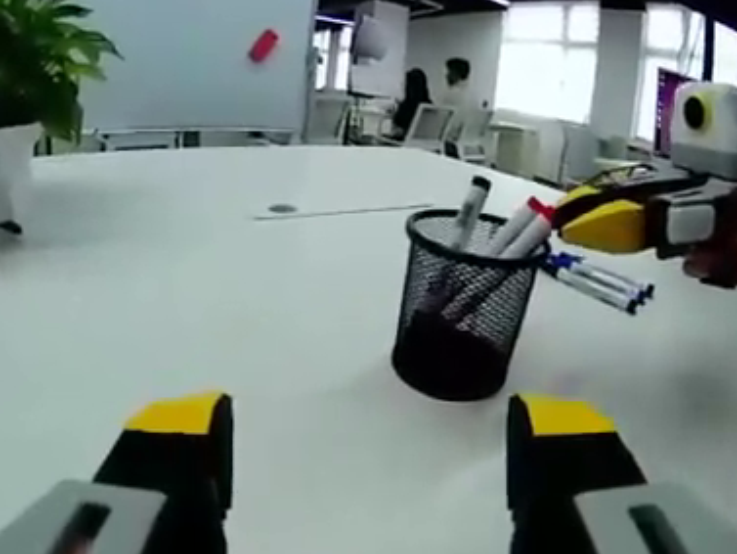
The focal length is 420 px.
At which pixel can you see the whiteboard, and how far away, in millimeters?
(186, 47), 1081 millimeters

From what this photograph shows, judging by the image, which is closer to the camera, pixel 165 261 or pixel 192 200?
pixel 165 261

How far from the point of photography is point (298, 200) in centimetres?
63.4

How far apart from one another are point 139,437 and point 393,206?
59.6cm

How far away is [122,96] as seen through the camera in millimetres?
1041

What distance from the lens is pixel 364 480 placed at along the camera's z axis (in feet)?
0.642

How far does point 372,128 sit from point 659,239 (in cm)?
400.1

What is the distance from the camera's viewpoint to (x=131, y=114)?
1.084 m

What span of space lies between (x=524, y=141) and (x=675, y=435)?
13.989 ft

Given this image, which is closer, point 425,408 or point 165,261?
point 425,408

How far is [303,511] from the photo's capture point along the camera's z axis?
174mm

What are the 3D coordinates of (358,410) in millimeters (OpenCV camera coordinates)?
(-6, 82, 245)

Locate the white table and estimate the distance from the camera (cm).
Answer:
(98, 312), 29.0 cm

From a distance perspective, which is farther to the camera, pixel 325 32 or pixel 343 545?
pixel 325 32

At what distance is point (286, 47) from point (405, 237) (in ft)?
3.566

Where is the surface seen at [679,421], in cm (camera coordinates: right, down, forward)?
(22.5, 11.6, 22.5)

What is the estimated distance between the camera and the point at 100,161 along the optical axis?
2.525 ft

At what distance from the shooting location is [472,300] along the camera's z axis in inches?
8.96

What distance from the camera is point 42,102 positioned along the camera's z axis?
13.55 inches

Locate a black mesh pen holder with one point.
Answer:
[466,327]
